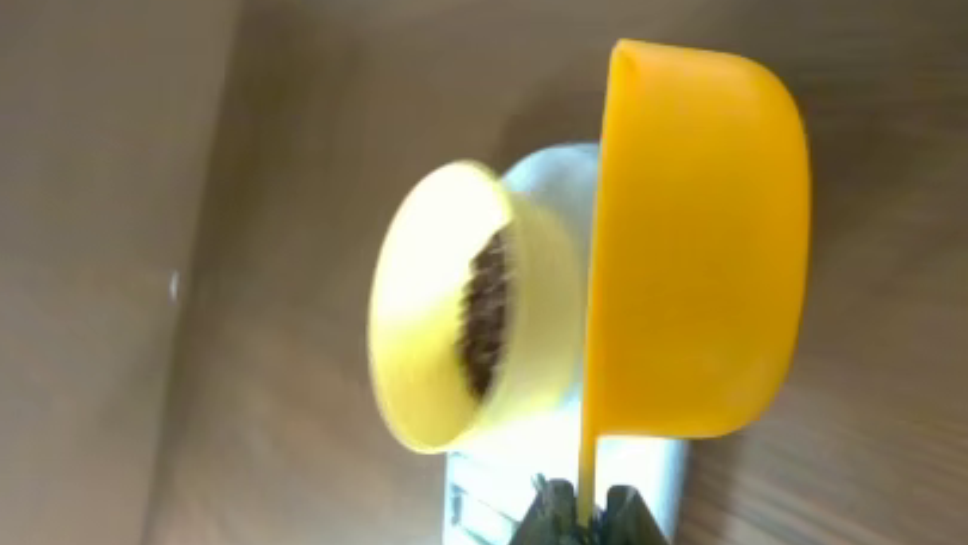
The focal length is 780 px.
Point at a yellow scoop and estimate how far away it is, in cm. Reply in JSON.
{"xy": [699, 235], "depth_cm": 10.6}
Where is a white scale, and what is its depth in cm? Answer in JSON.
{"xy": [472, 488], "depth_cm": 39.8}
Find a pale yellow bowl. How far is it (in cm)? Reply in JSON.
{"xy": [460, 206], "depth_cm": 35.8}
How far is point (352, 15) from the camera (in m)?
0.694
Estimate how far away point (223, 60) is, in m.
0.996
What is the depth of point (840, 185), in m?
0.285
